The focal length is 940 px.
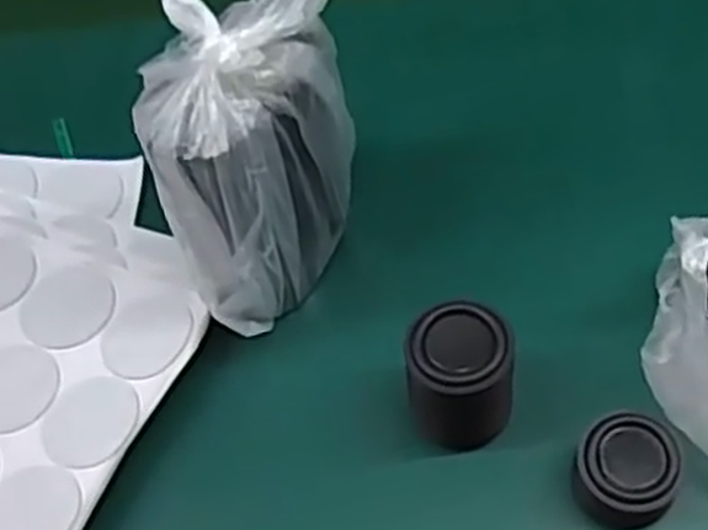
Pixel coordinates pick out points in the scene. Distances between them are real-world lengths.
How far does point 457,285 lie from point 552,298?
0.140 feet

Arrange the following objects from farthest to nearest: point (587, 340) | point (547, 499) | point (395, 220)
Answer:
point (395, 220) → point (587, 340) → point (547, 499)

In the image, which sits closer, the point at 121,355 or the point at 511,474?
the point at 511,474

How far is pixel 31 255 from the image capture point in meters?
0.441

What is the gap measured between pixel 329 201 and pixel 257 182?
2.23 inches

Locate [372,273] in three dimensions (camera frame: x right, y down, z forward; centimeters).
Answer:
(1.0, 0.5, 42.4)

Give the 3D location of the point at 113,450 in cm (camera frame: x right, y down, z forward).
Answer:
(-9.2, 7.3, 37.6)

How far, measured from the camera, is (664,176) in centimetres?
44.0

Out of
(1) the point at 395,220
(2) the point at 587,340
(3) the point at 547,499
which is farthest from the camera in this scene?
(1) the point at 395,220

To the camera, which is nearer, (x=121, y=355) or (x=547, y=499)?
(x=547, y=499)

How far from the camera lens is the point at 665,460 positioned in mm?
330

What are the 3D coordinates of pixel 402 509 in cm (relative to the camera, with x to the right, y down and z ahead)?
(1.9, 9.6, 36.1)

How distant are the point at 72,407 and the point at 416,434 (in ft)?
0.456

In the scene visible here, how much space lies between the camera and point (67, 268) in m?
0.434

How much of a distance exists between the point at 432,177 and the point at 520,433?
0.460 ft

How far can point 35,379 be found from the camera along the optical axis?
402 mm

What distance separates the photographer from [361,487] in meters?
0.364

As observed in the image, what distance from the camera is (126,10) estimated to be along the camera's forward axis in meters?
1.151

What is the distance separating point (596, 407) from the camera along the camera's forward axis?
1.217 feet

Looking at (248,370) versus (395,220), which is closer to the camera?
(248,370)

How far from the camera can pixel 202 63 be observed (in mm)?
328

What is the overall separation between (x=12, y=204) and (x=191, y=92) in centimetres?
16.7

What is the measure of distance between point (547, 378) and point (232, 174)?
15.3cm
